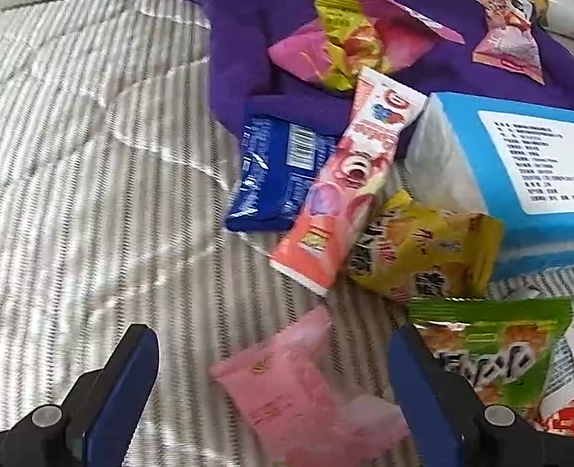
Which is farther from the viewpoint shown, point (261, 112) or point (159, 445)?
point (261, 112)

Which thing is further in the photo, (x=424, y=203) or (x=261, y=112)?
(x=424, y=203)

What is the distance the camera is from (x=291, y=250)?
0.633 ft

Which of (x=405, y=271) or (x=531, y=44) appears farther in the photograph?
(x=531, y=44)

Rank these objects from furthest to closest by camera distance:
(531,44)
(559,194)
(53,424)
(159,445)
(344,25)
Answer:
(531,44)
(344,25)
(559,194)
(159,445)
(53,424)

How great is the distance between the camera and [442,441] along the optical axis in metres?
0.07

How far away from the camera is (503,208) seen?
0.554ft

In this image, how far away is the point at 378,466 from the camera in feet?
0.52

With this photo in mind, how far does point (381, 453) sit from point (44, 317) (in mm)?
165

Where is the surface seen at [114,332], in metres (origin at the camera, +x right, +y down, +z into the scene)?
(-0.077, 0.045, 0.175)

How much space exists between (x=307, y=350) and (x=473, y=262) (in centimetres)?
7.6

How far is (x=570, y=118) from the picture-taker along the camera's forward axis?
215 millimetres

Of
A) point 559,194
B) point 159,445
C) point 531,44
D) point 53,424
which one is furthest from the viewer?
point 531,44

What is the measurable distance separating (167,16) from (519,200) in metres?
0.30

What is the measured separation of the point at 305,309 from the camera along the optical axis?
7.63 inches

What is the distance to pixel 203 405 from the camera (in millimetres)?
164

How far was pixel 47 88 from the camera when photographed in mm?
250

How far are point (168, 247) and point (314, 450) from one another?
0.382 feet

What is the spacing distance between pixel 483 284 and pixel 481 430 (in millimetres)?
100

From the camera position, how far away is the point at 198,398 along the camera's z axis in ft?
0.54

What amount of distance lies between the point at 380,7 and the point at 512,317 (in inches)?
7.22

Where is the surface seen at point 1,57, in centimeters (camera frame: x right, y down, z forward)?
(-23.1, -14.1, 26.2)

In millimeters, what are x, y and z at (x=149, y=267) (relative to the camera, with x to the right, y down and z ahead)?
(-65, 17, 194)
